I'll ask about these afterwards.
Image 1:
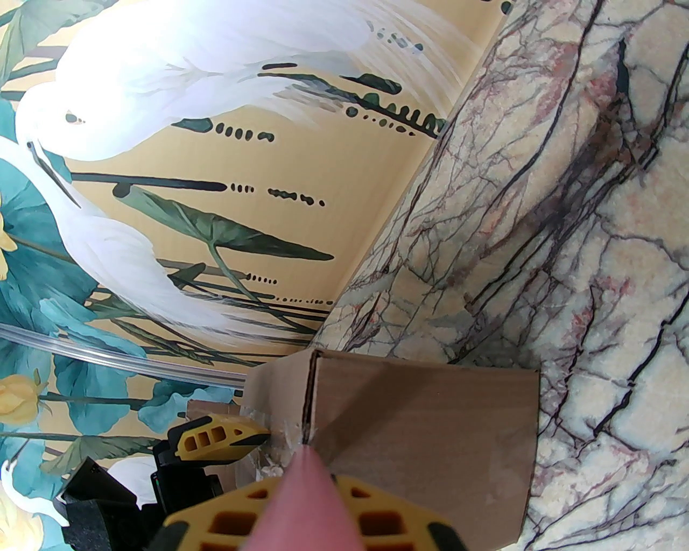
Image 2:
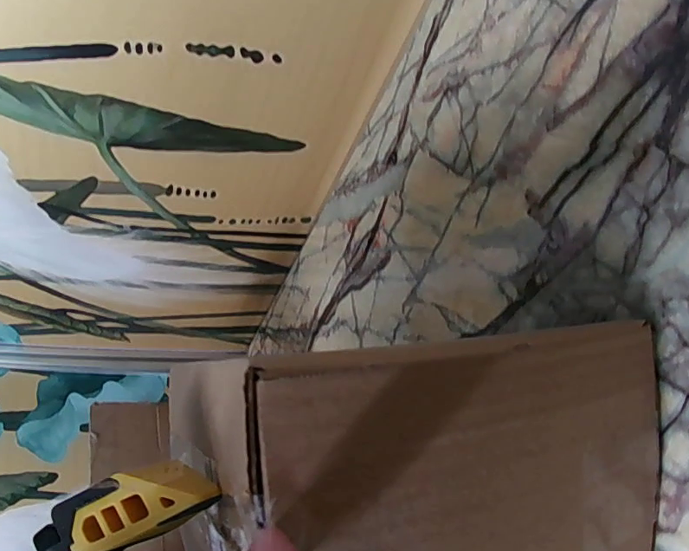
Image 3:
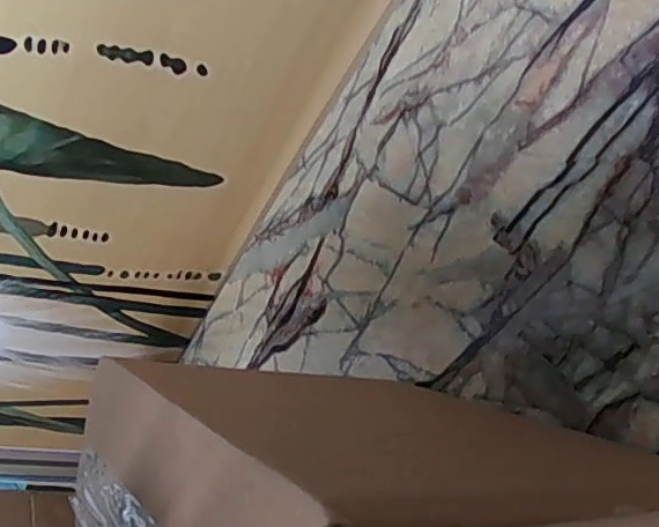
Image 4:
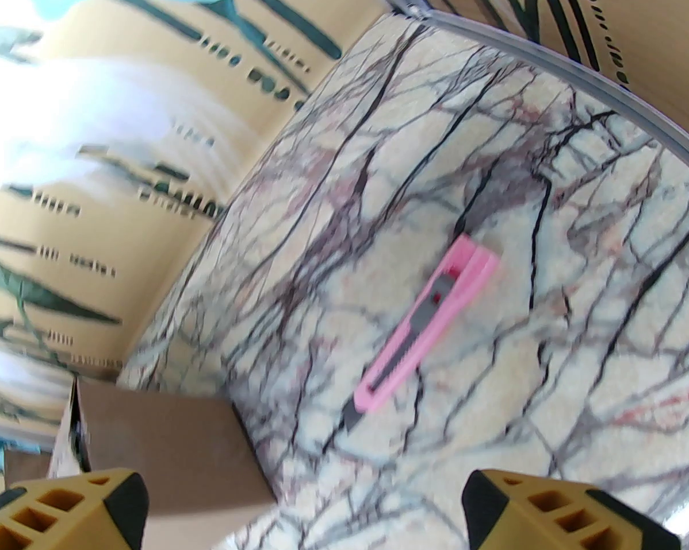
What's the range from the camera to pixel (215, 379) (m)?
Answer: Approx. 0.407 m
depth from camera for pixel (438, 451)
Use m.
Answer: Approx. 0.227 m
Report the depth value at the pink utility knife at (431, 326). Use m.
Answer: Approx. 0.248 m
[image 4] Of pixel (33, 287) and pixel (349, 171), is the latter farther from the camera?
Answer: No
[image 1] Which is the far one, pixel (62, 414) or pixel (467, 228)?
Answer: Pixel (62, 414)
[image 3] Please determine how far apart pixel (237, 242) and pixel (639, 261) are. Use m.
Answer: Approx. 0.451 m
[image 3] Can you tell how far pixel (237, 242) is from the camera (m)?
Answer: Approx. 0.693 m
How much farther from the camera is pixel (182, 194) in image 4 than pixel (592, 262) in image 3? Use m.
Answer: 0.179 m
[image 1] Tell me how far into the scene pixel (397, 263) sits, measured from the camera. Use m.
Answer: Approx. 0.440 m
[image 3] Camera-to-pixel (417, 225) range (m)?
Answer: Approx. 0.433 m
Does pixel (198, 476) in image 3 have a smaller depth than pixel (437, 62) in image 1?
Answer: Yes
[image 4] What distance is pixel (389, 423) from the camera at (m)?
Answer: Approx. 0.257 m
